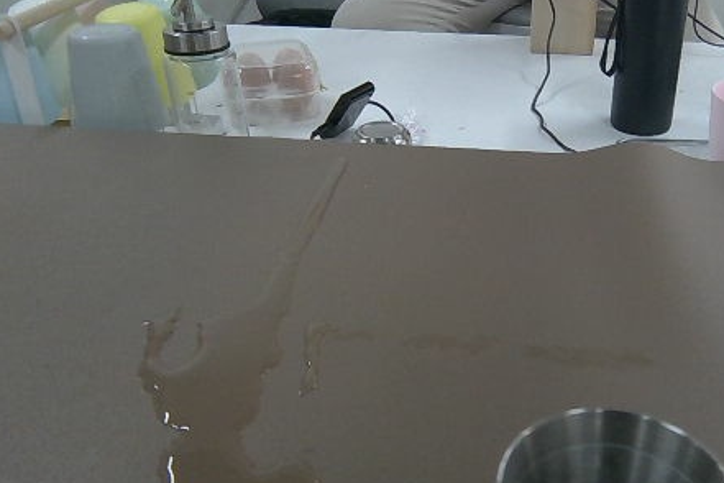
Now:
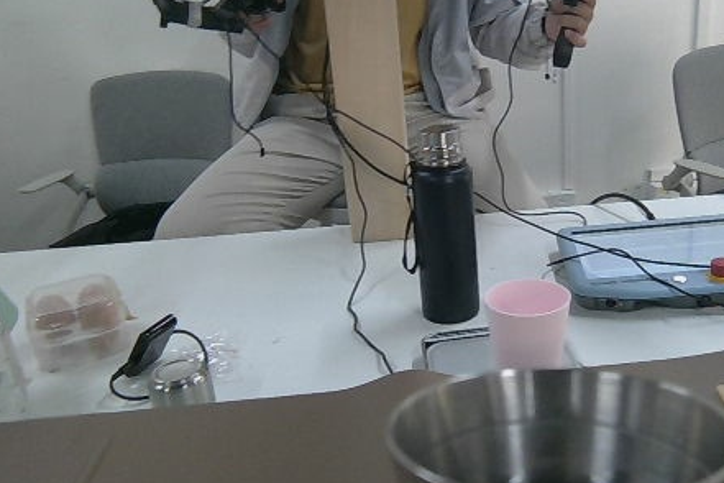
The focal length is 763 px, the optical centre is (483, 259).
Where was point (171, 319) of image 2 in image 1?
[370, 87]
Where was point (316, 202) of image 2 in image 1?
[486, 15]
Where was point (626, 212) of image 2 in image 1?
out of view
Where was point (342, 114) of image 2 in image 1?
out of view
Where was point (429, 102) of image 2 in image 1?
out of view
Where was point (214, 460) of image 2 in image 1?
[450, 192]
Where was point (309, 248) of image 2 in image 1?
[486, 52]
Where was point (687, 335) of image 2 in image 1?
out of view
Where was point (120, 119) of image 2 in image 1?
out of view
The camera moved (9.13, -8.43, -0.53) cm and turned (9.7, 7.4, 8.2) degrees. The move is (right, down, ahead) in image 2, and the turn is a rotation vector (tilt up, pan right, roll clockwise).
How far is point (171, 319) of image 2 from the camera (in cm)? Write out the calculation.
In image 1: (370, 87)
Lens distortion: small
With the camera's turn undone = (370, 87) rotated by (-9.7, -7.4, -8.2) degrees = (256, 241)
Disparity in x = 256 - 171 = 85 px
Pixels from centre = 256 - 483 = -227 px
Depth = (focal length × move right - pixels from centre × move ahead) / disparity = (763 × 9.13 - (-227) × (-0.53)) / 85 = (6966.19 - 120.31) / 85 = 6845.88 / 85 = 80.5 cm
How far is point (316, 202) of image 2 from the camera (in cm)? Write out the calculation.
In image 1: (486, 15)
Lens distortion: small
With the camera's turn undone = (486, 15) rotated by (-9.7, -7.4, -8.2) degrees = (364, 158)
Disparity in x = 364 - 316 = 48 px
Pixels from centre = 364 - 483 = -119 px
Depth = (focal length × move right - pixels from centre × move ahead) / disparity = (763 × 9.13 - (-119) × (-0.53)) / 48 = (6966.19 - 63.07) / 48 = 6903.12 / 48 = 143.8 cm
